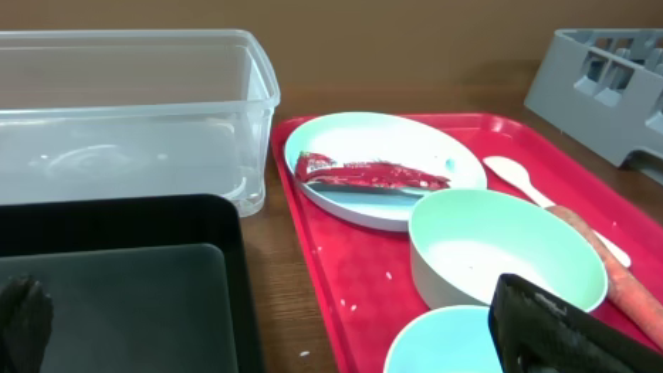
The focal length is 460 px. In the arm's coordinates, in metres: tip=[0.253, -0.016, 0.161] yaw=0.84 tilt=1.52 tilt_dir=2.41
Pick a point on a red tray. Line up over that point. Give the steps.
Red tray: at (357, 255)
Going straight down, the gripper lands: below the picture
Offset right in the picture ≈ 0.075 m
Offset up in the picture ≈ 0.195 m
Picture right, in the arm's axes = (cos(yaw), sin(yaw)) = (cos(0.84), sin(0.84)) = (0.667, 0.745)
Picture up, in the arm's axes = (-sin(yaw), cos(yaw)) = (-0.745, 0.667)
Move = offset right × picture right + offset up × picture up = 0.075 × (0.667, 0.745) + 0.195 × (-0.745, 0.667) = (-0.095, 0.186) m
Goal = tip + move = (0.253, -0.016) + (-0.095, 0.186) = (0.158, 0.170) m
Length of the move = √((-0.095)² + 0.186²) = 0.209 m
Already lined up (within 0.02 m)? 0.209 ≥ 0.02, so no
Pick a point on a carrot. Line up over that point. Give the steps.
Carrot: at (631, 297)
Going straight down, the gripper lands: below the picture
Offset right in the picture ≈ 0.247 m
Offset up in the picture ≈ 0.144 m
Picture right, in the arm's axes = (cos(yaw), sin(yaw)) = (cos(0.84), sin(0.84)) = (0.667, 0.745)
Picture up, in the arm's axes = (-sin(yaw), cos(yaw)) = (-0.745, 0.667)
Move = offset right × picture right + offset up × picture up = 0.247 × (0.667, 0.745) + 0.144 × (-0.745, 0.667) = (0.057, 0.280) m
Goal = tip + move = (0.253, -0.016) + (0.057, 0.280) = (0.310, 0.264) m
Length of the move = √(0.057² + 0.280²) = 0.286 m
Already lined up (within 0.02 m)? 0.286 ≥ 0.02, so no
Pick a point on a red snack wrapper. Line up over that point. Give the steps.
Red snack wrapper: at (318, 169)
Going straight down, the gripper lands: below the picture
Offset right in the picture ≈ 0.050 m
Offset up in the picture ≈ 0.271 m
Picture right, in the arm's axes = (cos(yaw), sin(yaw)) = (cos(0.84), sin(0.84)) = (0.667, 0.745)
Picture up, in the arm's axes = (-sin(yaw), cos(yaw)) = (-0.745, 0.667)
Move = offset right × picture right + offset up × picture up = 0.050 × (0.667, 0.745) + 0.271 × (-0.745, 0.667) = (-0.169, 0.218) m
Goal = tip + move = (0.253, -0.016) + (-0.169, 0.218) = (0.084, 0.202) m
Length of the move = √((-0.169)² + 0.218²) = 0.276 m
Already lined up (within 0.02 m)? 0.276 ≥ 0.02, so no
